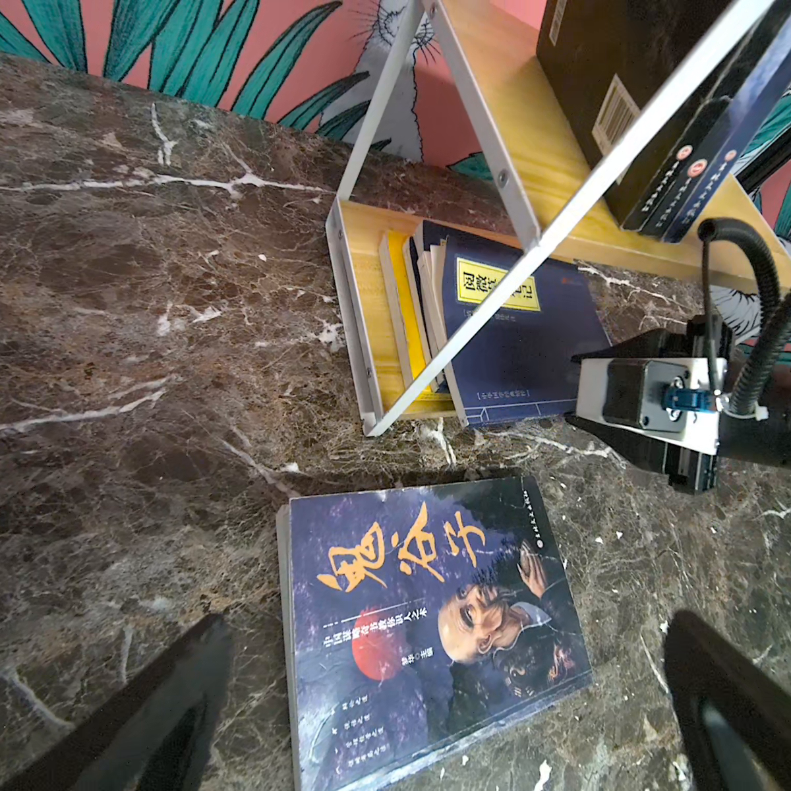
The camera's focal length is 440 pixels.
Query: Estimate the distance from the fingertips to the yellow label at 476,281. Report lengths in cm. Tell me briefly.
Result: roughly 28.1 centimeters
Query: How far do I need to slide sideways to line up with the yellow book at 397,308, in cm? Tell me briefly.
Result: 3.3 centimeters left, roughly.
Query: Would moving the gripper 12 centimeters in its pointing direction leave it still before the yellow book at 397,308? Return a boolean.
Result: true
